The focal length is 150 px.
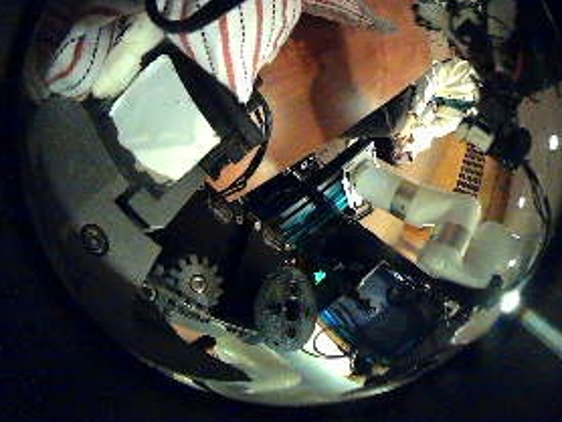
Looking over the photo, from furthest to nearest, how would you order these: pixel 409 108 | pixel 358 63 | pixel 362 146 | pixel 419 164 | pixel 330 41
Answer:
pixel 419 164
pixel 409 108
pixel 362 146
pixel 358 63
pixel 330 41

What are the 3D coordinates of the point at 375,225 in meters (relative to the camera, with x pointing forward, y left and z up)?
(2.503, -1.549, -0.374)

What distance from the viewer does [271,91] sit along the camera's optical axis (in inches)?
5.61

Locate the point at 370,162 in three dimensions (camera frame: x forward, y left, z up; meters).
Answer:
(0.359, -0.240, 0.108)

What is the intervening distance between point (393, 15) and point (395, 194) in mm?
442

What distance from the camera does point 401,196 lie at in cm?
27.8

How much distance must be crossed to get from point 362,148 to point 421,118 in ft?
2.100

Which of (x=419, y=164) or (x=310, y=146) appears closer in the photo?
(x=310, y=146)

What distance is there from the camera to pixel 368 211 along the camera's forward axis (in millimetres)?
476

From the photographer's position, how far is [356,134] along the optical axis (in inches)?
27.14

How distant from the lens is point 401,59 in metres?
0.167

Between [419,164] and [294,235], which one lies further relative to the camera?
[419,164]

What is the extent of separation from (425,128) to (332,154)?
76.8 cm

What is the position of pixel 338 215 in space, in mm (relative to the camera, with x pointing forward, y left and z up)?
(445, -161, -20)

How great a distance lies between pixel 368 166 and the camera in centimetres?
35.3

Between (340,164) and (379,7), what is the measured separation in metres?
0.392

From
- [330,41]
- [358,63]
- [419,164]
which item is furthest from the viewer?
[419,164]

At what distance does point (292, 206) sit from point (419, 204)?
26.3 cm

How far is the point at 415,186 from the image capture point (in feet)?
0.857

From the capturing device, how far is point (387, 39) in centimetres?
12.6

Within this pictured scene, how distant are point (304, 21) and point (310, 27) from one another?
1.3cm

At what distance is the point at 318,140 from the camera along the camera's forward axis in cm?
21.1

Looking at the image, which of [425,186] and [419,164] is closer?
[425,186]
